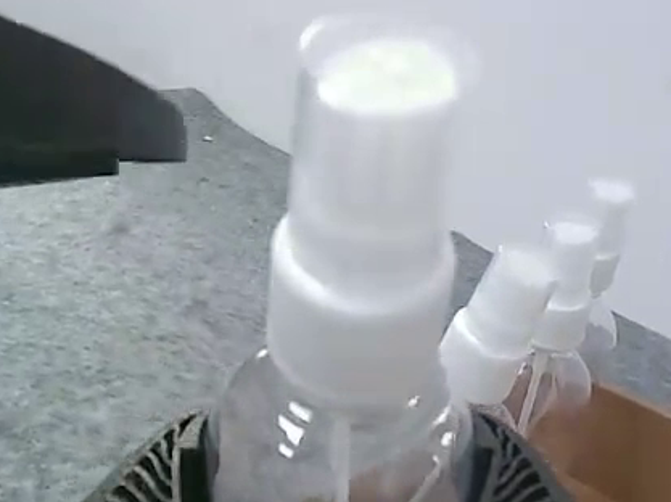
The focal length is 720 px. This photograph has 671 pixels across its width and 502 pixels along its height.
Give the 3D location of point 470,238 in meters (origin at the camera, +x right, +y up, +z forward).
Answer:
(0.099, 0.009, 0.525)

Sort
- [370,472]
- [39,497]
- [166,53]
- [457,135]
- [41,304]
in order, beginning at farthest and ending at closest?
[166,53], [457,135], [41,304], [39,497], [370,472]

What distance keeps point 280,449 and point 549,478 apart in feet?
0.133

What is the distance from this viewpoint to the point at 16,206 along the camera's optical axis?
0.450m

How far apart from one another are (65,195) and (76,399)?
0.647 ft

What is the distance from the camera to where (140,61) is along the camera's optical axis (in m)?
0.755

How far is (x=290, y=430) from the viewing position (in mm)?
111

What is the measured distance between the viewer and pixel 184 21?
2.280ft

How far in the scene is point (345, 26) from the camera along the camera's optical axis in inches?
22.17

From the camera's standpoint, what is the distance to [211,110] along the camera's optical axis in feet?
2.177

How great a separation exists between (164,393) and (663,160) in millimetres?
310

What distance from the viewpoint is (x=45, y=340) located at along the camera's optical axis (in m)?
0.346

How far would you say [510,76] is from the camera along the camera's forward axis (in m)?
0.482

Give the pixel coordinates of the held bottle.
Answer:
(359, 296)

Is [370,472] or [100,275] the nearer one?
[370,472]

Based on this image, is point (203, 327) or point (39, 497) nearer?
point (39, 497)

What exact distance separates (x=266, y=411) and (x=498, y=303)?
0.089 metres

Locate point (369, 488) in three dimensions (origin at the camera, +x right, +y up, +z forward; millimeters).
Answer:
(5, -38, 113)
